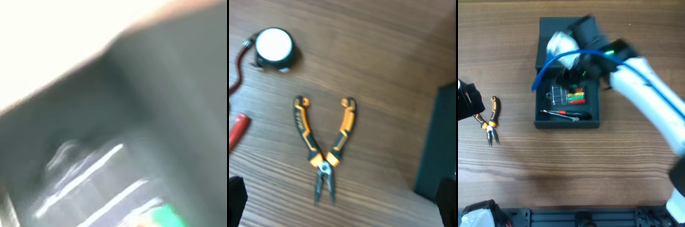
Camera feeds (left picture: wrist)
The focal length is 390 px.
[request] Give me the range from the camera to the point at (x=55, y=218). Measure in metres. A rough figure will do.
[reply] 0.27 m or so.
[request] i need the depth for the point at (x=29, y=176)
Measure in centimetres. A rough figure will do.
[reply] Roughly 28 cm.
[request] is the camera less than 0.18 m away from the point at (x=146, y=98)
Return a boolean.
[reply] false
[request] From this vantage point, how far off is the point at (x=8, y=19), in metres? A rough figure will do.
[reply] Estimated at 0.30 m.
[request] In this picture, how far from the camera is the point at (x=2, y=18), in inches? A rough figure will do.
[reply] 12 in from the camera.
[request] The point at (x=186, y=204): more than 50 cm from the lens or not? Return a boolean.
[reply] false
